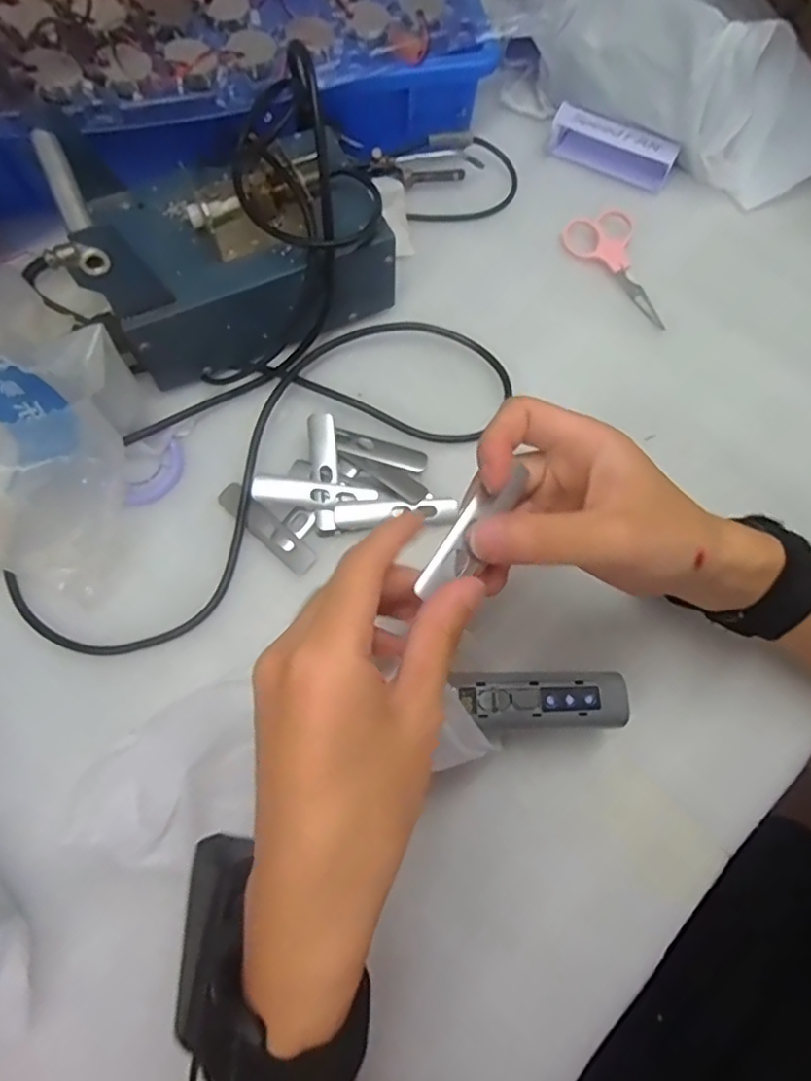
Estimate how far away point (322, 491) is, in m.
0.382
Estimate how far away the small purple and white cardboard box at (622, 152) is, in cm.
49.4
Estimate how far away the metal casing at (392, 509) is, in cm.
38.9
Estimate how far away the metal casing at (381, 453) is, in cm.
40.8
